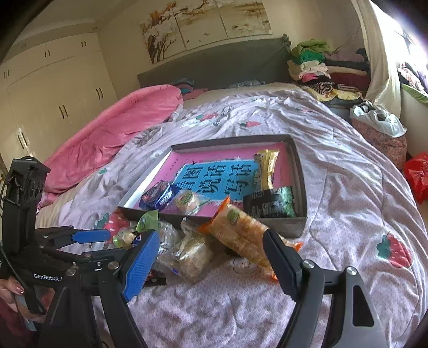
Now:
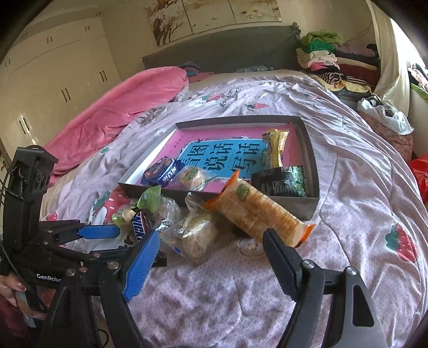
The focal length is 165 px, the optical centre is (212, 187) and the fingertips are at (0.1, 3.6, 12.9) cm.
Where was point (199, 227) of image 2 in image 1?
[194, 250]
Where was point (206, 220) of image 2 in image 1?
[200, 243]
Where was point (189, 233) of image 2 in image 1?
[185, 255]
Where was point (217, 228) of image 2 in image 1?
[211, 249]
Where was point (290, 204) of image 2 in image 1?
[279, 225]
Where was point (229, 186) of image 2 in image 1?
[220, 212]
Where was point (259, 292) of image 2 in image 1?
[252, 306]
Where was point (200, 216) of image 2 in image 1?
[195, 240]
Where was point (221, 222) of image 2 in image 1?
[215, 243]
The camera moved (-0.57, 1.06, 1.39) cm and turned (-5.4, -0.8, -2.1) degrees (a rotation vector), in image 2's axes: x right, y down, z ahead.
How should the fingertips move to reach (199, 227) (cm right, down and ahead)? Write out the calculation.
In image 1: (194, 250)
Lens distortion: small
Corrected for the turn = (194, 250) rotated by (5.4, 0.8, 2.1) degrees = (195, 232)
Parallax in y = 232 - 227 = 5 px, too small to triangulate
Depth ≈ 15.3 cm
Right of the camera = (x - centre x) · depth / focal length = (199 - 212) · 15.3 / 165 = -1.2 cm
Down from the camera = (y - centre y) · depth / focal length = (227 - 187) · 15.3 / 165 = 3.7 cm
From the fingertips = (right, down, depth) - fingertips = (-1.2, 3.7, 15.3) - (0.1, 3.6, 12.9) = (-1.3, 0.1, 2.4) cm
Would the fingertips close on that exact spot? no
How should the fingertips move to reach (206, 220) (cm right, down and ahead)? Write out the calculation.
In image 1: (200, 243)
Lens distortion: small
Corrected for the turn = (200, 243) rotated by (5.4, 0.8, 2.1) degrees = (201, 226)
Parallax in y = 226 - 220 = 6 px, too small to triangulate
Depth ≈ 15.8 cm
Right of the camera = (x - centre x) · depth / focal length = (206 - 212) · 15.8 / 165 = -0.6 cm
Down from the camera = (y - centre y) · depth / focal length = (220 - 187) · 15.8 / 165 = 3.2 cm
From the fingertips = (right, down, depth) - fingertips = (-0.6, 3.2, 15.8) - (0.1, 3.6, 12.9) = (-0.7, -0.4, 2.9) cm
Would the fingertips close on that exact spot? no
